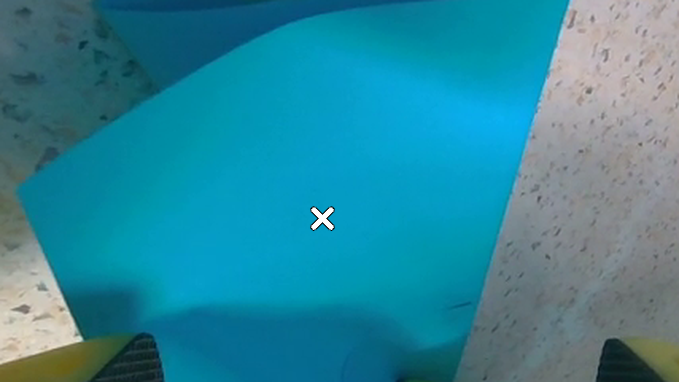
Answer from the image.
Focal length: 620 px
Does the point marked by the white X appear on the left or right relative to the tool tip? Left.
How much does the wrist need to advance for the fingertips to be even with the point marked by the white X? 3.4 centimeters.
